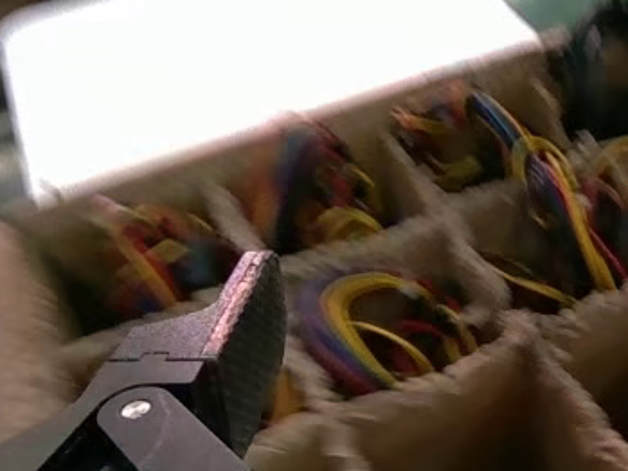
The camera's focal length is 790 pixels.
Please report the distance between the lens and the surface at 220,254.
38.6 cm.

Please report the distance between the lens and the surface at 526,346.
31.9 cm.

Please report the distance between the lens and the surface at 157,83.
85.8 cm.

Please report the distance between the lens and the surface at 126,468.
10.1 cm.

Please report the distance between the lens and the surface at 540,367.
31.3 cm.

